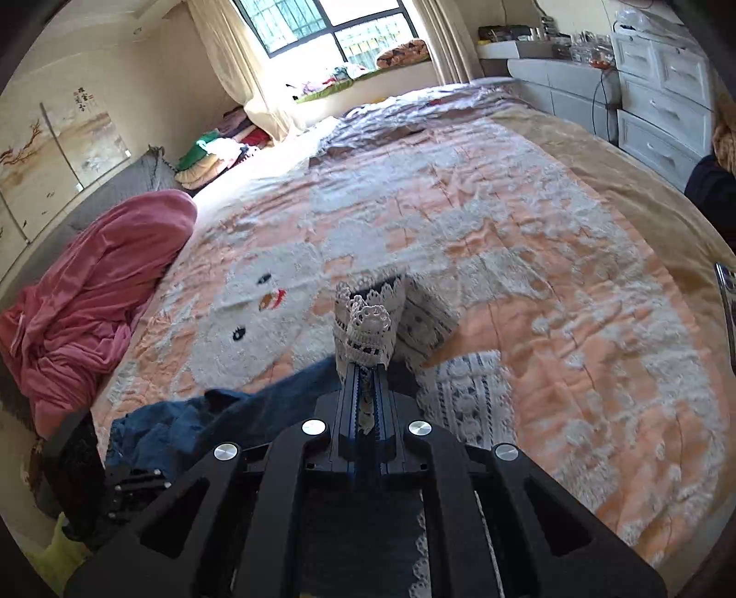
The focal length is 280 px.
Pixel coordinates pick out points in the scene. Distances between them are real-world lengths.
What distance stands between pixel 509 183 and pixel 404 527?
0.444m

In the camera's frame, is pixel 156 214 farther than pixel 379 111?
No

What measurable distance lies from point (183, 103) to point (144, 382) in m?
2.995

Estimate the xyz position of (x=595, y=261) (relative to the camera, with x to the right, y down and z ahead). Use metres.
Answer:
(0.241, -0.044, 0.222)

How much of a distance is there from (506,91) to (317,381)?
1095 millimetres

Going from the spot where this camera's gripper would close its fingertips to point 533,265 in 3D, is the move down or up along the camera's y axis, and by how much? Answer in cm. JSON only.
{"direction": "up", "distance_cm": 7.5}

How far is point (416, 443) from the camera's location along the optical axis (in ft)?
0.241

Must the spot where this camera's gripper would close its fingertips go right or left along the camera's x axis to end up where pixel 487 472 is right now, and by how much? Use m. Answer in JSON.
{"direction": "right", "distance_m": 0.033}

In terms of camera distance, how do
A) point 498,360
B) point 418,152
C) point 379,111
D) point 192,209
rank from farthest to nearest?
point 379,111 → point 192,209 → point 418,152 → point 498,360

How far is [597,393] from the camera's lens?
0.148 m

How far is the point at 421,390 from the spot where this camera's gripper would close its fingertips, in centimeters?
10.6

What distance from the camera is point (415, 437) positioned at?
0.074 meters

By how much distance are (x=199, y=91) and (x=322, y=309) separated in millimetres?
3101

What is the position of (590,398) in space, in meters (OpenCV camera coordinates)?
(0.164, 0.069, 0.148)

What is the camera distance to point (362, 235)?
418 mm

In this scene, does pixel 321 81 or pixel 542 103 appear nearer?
pixel 542 103

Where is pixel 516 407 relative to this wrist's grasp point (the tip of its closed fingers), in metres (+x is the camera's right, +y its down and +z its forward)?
(0.111, 0.041, 0.049)

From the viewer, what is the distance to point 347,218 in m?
0.477

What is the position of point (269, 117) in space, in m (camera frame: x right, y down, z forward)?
(-0.871, -1.681, 2.061)

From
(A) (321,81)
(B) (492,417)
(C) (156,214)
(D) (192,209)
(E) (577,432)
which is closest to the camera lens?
(E) (577,432)

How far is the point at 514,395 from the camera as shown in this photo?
18.6 centimetres

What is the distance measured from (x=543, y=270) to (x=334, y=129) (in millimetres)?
1223

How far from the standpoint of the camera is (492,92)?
0.720 m

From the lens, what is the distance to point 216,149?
1.737 m

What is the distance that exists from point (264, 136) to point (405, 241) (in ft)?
7.915

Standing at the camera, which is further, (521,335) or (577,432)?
(521,335)

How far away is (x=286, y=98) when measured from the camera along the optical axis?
6.746ft
